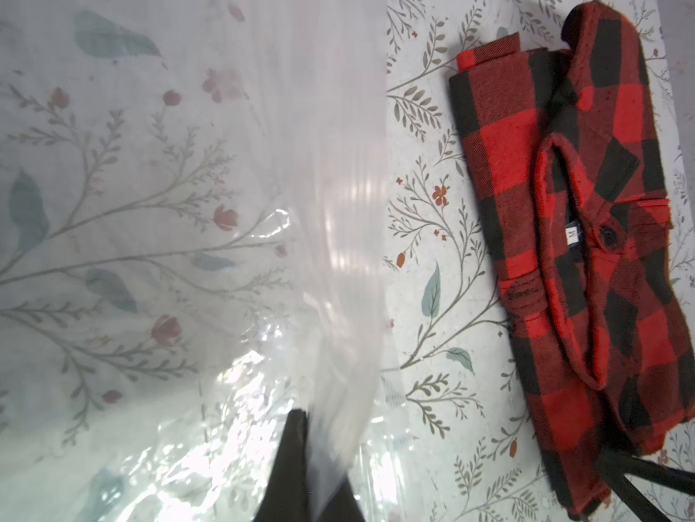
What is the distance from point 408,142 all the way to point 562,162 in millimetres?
111

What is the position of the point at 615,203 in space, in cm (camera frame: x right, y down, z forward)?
(19.8, -4.0, 24.3)

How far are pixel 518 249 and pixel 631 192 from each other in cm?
12.9

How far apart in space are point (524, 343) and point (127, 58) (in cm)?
26.1

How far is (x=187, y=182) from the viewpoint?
0.389 ft

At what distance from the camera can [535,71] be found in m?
0.198

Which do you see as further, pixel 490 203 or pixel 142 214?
pixel 490 203

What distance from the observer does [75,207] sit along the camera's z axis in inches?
3.96

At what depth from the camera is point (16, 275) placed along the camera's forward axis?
3.63 inches

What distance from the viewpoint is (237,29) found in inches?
5.12

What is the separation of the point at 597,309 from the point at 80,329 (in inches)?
11.82

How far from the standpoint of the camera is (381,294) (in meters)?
0.162

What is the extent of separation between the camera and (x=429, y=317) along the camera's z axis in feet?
0.580

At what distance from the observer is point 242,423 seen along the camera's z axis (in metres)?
0.126

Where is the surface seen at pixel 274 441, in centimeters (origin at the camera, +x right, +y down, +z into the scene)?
(-3.5, 7.8, 13.3)

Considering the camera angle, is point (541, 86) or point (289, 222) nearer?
point (289, 222)

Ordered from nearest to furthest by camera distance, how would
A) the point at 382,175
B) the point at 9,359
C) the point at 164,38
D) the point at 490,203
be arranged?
the point at 9,359 → the point at 164,38 → the point at 382,175 → the point at 490,203

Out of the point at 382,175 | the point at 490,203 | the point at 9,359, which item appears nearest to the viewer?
the point at 9,359

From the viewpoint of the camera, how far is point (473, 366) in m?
0.191

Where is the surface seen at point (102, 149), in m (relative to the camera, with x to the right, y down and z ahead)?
(-0.097, -0.042, 0.105)

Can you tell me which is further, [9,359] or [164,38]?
[164,38]

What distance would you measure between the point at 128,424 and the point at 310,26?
0.190m
